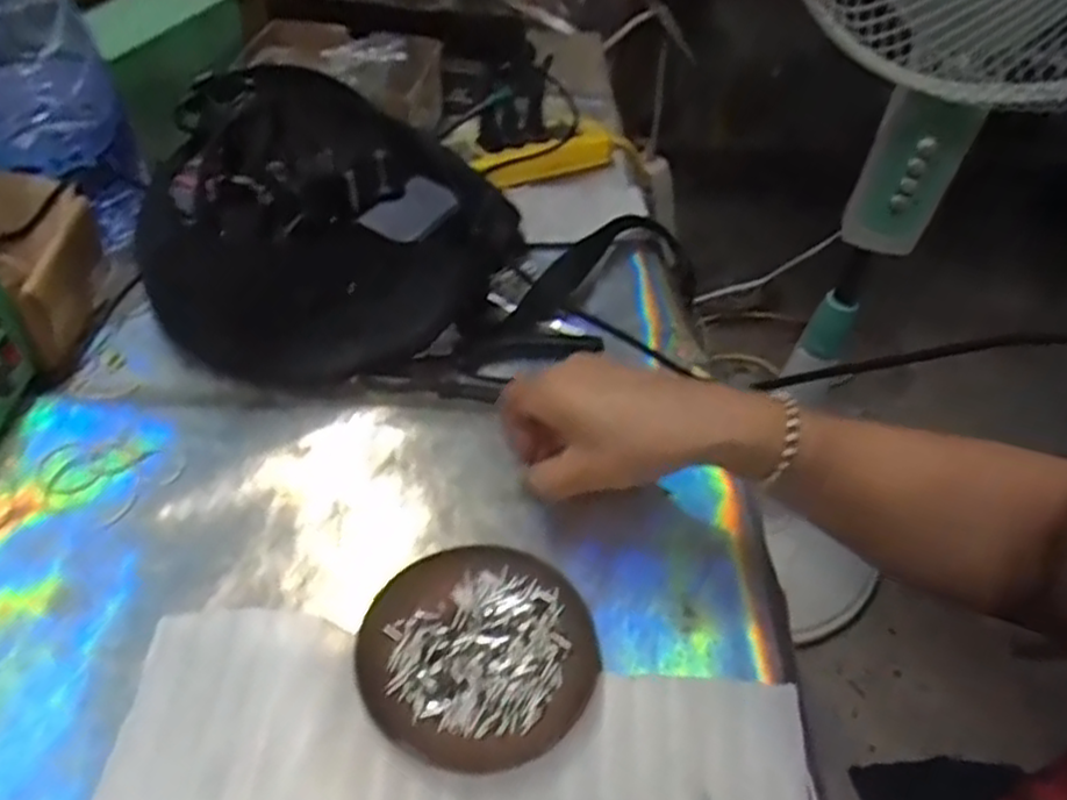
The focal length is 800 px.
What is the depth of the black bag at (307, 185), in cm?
57.7
